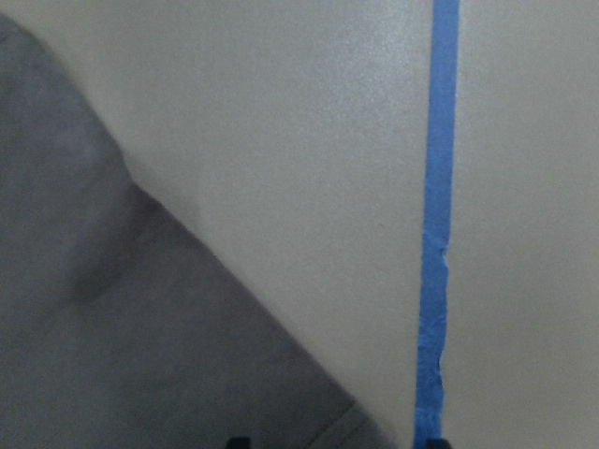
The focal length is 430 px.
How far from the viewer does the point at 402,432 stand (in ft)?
0.500

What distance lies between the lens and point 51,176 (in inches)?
6.35

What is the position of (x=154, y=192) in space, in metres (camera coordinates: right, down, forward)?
(-0.054, -0.012, 0.161)

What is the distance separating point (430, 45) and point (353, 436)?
0.147 metres

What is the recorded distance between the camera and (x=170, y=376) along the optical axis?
0.154 m

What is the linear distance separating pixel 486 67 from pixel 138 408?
0.179m

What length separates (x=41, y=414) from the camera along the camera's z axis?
0.503 ft

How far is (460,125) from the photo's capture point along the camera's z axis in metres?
0.163

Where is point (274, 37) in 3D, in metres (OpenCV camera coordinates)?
(-0.010, -0.071, 0.166)

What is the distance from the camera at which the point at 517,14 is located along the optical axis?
6.55 inches

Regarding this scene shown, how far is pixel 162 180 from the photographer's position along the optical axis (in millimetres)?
161

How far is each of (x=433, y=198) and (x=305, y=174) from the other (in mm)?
48

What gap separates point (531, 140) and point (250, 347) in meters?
0.129

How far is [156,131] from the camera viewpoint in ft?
0.535

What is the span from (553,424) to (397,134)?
11.8cm

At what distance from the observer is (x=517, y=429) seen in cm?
15.2

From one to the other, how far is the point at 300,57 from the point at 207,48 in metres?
0.036

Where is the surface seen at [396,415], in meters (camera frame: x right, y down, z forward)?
(0.034, 0.068, 0.153)
